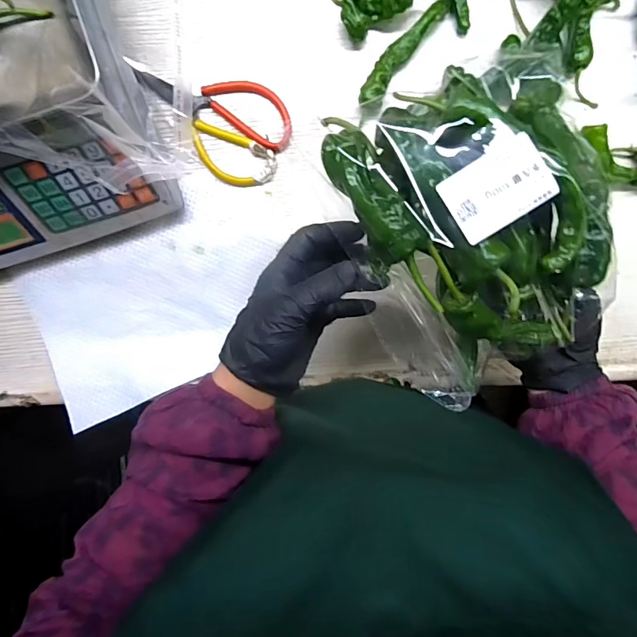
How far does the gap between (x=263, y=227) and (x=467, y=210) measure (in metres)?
0.241

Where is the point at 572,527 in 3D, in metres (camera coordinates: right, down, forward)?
(0.120, 0.099, 0.206)

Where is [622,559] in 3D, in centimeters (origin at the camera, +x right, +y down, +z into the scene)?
(13.5, 10.7, 19.3)

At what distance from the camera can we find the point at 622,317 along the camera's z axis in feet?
1.507

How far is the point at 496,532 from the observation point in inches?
7.99

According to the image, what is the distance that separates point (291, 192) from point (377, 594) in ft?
1.169

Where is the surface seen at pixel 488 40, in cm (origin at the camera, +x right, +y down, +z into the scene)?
(16.2, -26.6, 41.5)

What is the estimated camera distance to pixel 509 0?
41.1 centimetres

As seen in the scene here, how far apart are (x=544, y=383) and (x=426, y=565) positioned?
0.226 meters

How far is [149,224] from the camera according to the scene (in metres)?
0.448

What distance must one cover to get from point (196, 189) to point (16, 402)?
29.7 cm

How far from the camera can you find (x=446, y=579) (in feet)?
0.602

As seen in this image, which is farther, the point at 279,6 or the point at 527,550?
the point at 279,6

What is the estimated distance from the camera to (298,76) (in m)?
0.427

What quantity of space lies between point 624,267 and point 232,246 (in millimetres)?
409

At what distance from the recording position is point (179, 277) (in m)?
0.456

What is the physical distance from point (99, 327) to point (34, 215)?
12.6 cm

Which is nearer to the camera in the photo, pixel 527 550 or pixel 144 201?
pixel 527 550

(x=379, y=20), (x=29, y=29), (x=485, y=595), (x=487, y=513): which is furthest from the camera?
(x=379, y=20)

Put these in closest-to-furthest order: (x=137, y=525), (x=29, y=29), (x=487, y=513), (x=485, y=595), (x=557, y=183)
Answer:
(x=485, y=595) < (x=487, y=513) < (x=557, y=183) < (x=137, y=525) < (x=29, y=29)

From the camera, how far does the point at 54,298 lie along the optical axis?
463mm

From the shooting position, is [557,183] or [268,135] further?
[268,135]

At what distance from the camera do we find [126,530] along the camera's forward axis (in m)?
0.282
